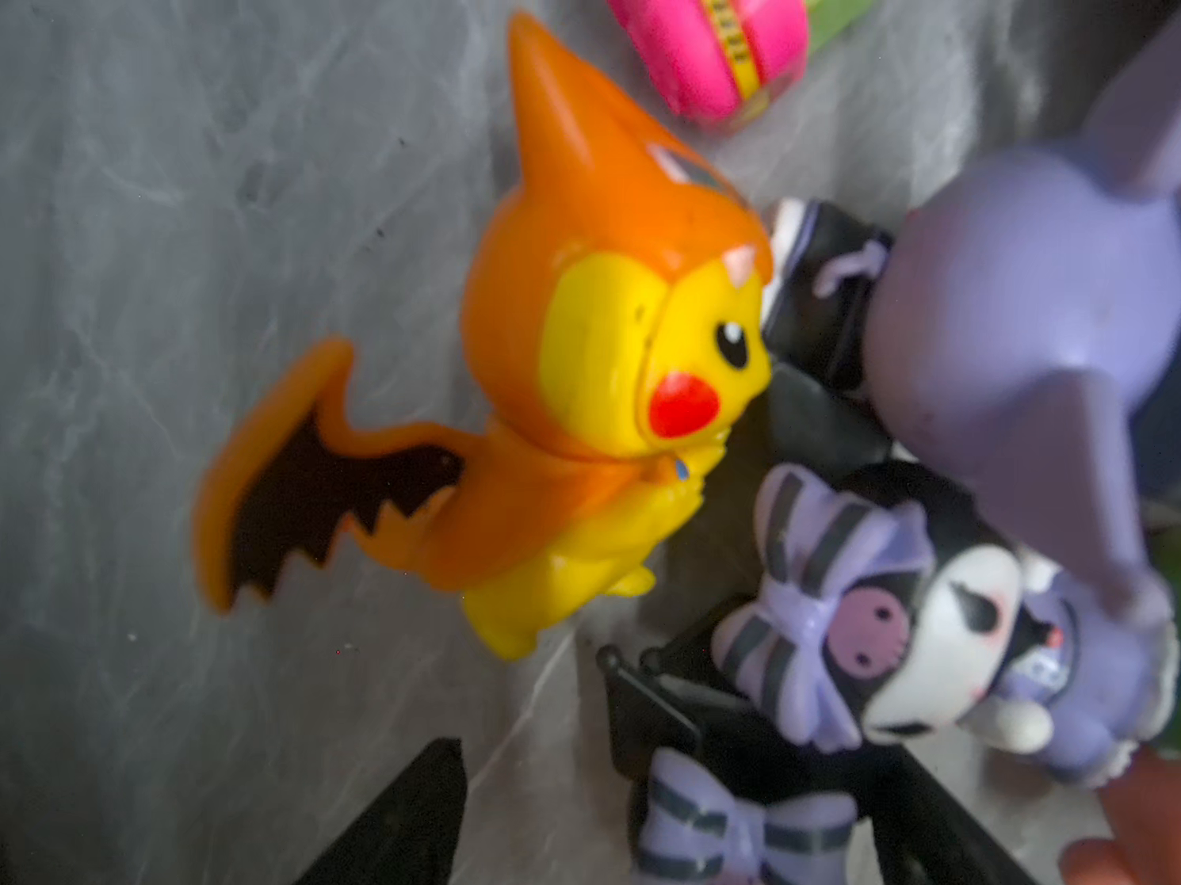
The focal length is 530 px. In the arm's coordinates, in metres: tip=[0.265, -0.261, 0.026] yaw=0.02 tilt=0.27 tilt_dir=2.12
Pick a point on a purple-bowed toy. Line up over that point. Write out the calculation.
Purple-bowed toy: pixel (744, 839)
Spot straight below the gripper: (668, 767)
Offset right in the image ≈ 0.014 m
Offset up in the image ≈ 0.005 m (as if seen from straight overhead; perspective puts the point's pixel below the landing spot)
Image right, in the arm's axes = (cos(yaw), sin(yaw)) = (cos(0.02), sin(0.02)) = (1.000, 0.020)
Image up, in the arm's axes = (-sin(yaw), cos(yaw)) = (-0.020, 1.000)
Move = offset right × image right + offset up × image up = 0.014 × (1.000, 0.020) + 0.005 × (-0.020, 1.000) = (0.014, 0.005) m
Goal = tip + move = (0.265, -0.261) + (0.014, 0.005) = (0.279, -0.256) m
Distance to move = √(0.014² + 0.005²) = 0.015 m
Already lined up (within 0.02 m)? 0.015 < 0.02, so yes
